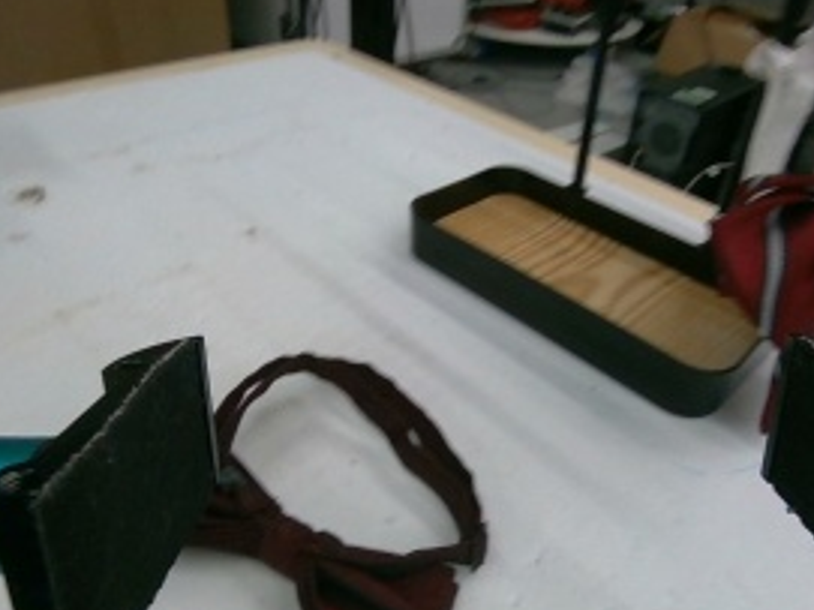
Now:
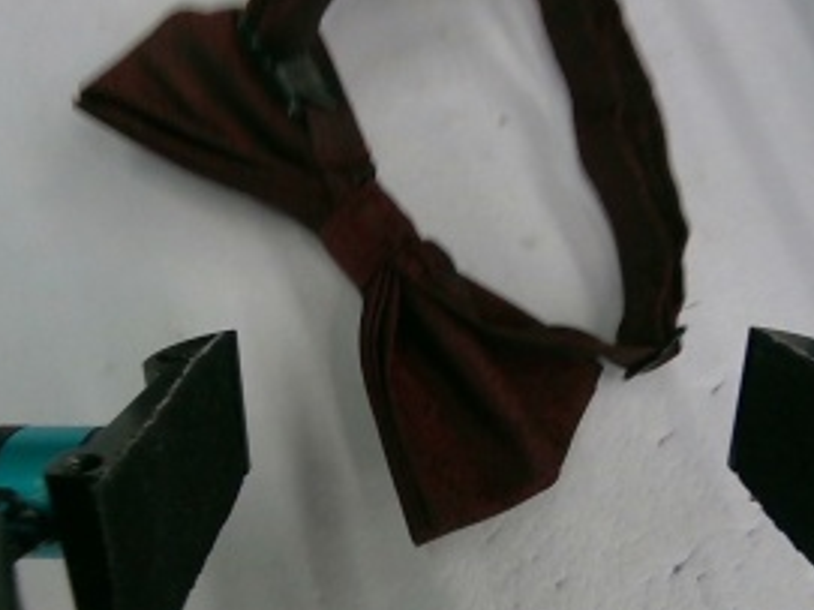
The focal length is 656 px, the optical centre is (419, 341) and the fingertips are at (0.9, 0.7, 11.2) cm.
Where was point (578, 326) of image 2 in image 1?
[430, 547]
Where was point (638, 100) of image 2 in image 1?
[418, 422]
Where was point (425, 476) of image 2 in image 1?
out of view
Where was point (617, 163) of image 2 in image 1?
[420, 458]
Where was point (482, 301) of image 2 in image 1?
[367, 555]
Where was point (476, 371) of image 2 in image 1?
[371, 590]
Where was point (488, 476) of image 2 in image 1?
out of view
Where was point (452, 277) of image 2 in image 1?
[341, 546]
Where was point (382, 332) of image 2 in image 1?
[308, 589]
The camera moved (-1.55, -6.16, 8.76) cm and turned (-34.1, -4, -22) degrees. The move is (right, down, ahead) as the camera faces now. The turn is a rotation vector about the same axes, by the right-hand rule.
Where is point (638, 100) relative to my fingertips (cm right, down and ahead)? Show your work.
In image 1: (418, 422)
Lens distortion: small
Without the rotation = (418, 422) rotated by (34.1, 4, 22) degrees = (515, 19)
Disparity in x = 515 − 638 = -123 px
Pixels from centre = 515 − 419 = 96 px
Depth = (focal length × move right − pixels from centre × move ahead) / disparity = (656 × (-1.55) − 96 × 8.76) / (-123) = (-1016.8 − 840.96) / (-123) = -1857.76 / (-123) = 15.1 cm
Right of the camera = (x − centre x) × depth / focal length = (638 − 419) × 15.1 / 656 = 5.0 cm
Down from the camera = (y − centre y) × depth / focal length = (100 − 341) × 15.1 / 656 = -5.5 cm
From the fingertips = (right, down, depth) − fingertips = (5.0, -5.5, 15.1) − (0.9, 0.7, 11.2) = (4.1, -6.2, 3.9) cm
Between the fingers? no
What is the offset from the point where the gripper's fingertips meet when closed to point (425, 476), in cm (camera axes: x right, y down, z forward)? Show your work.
In image 1: out of view, so can't triangulate
Depth ≈ 12.4 cm
Right of the camera = (x − centre x) × depth / focal length = (425 − 419) × 12.4 / 656 = 0.1 cm
Down from the camera = (y − centre y) × depth / focal length = (476 − 341) × 12.4 / 656 = 2.6 cm
From the fingertips = (right, down, depth) − fingertips = (0.1, 2.6, 12.4) − (0.9, 0.7, 11.2) = (-0.8, 1.9, 1.2) cm
Between the fingers? no
